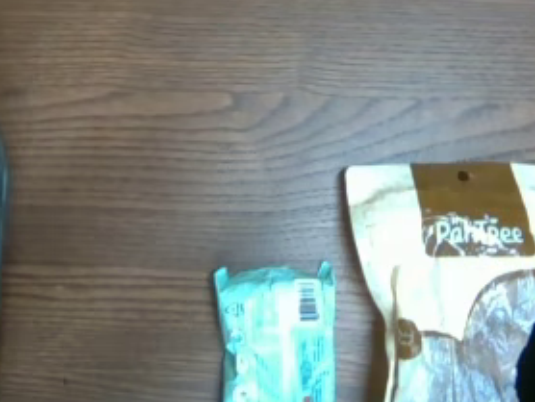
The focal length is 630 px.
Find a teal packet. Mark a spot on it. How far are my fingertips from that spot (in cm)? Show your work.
Where the fingertips would meet: pixel (214, 347), depth ~ 9.5 cm
Teal packet: pixel (276, 302), depth ~ 39.3 cm
Forward = object depth - fingertip depth = 39.3 - 9.5 = 29.8 cm
Right of the fingertips ~ 3.6 cm
Down from the fingertips ~ 7.8 cm
Distance = sqrt(forward**2 + right**2 + down**2) = sqrt(29.8**2 + 3.6**2 + 7.8**2) = 31.0 cm
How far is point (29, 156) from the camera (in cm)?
43.4
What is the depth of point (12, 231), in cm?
42.5
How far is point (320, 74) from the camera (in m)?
0.442
